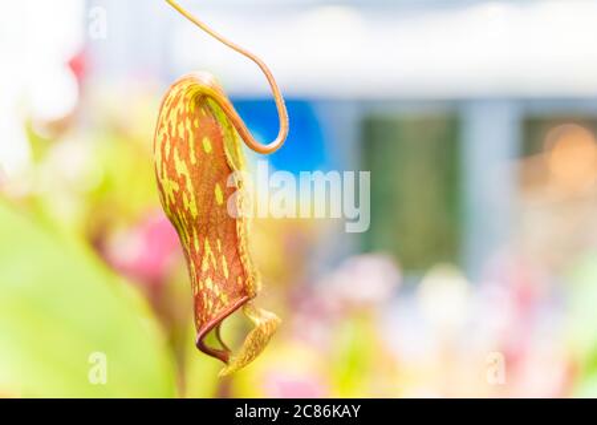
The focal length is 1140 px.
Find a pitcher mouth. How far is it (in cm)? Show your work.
Position in the image: (216, 327)
Opposite edges: (206, 353), (246, 295)
Span in the image = √((246 − 206)² + (353 − 295)²) = 70 px
Real span ≈ 2.7 cm
Distance from the camera = focal length × real span ÷ span in the image = 1140 × 2.7 ÷ 70 = 44.0 cm
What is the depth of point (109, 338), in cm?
49.0
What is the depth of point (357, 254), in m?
0.549
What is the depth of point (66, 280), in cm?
48.3
